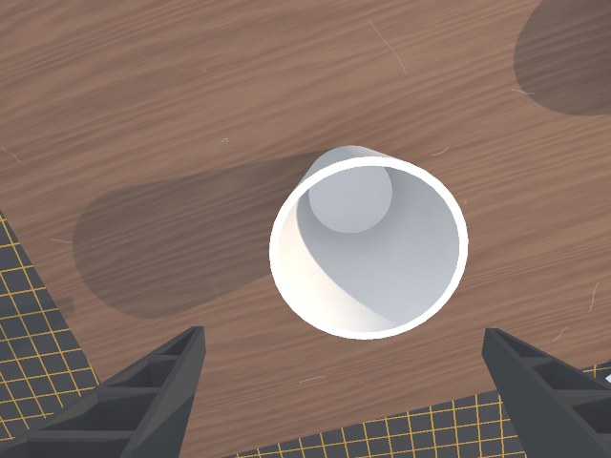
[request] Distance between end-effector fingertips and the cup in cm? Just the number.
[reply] 11.5
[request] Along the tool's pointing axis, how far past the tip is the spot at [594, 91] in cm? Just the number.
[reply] 13.0
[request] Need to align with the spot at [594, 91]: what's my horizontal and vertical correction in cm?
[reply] right by 13.0 / up by 5.4
